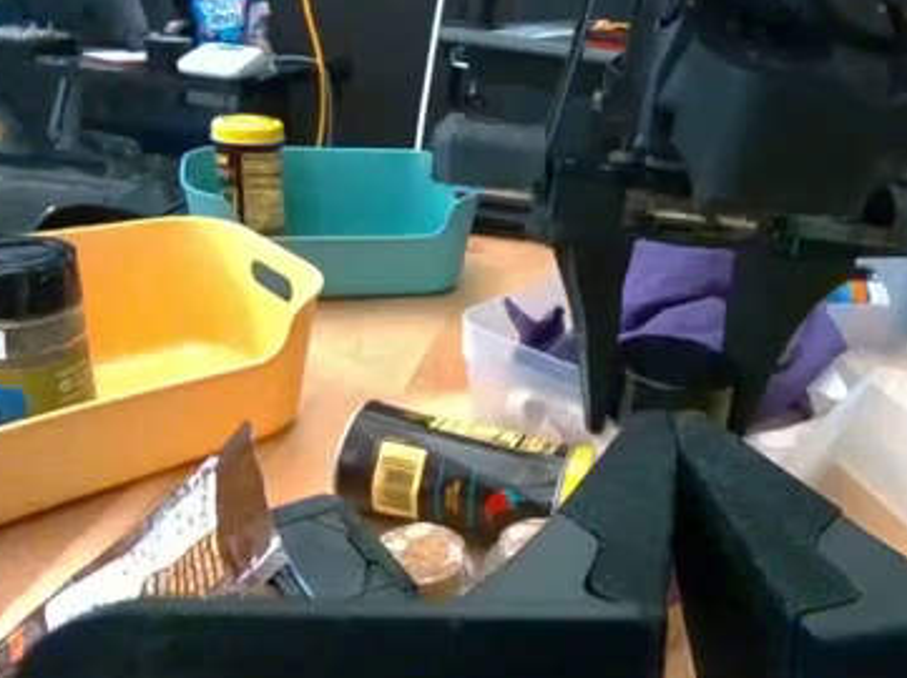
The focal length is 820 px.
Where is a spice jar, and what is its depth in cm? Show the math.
Pixel: (8, 277)
Endpoints: (8, 242), (33, 416)
Size in the image = sqrt((33 - 8)**2 + (416 - 242)**2) = 176 px
True size ~ 7.2 cm
Depth = focal length * true size / size in the image = 820 * 7.2 / 176 = 33.5 cm
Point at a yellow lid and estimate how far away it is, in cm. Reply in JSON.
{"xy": [239, 129], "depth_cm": 57.1}
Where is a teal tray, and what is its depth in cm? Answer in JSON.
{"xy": [355, 194], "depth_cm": 68.1}
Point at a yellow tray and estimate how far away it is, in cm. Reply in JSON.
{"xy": [199, 290], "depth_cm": 48.0}
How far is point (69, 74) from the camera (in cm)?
195.7
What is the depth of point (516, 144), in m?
0.246
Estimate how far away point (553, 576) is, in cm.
6.3
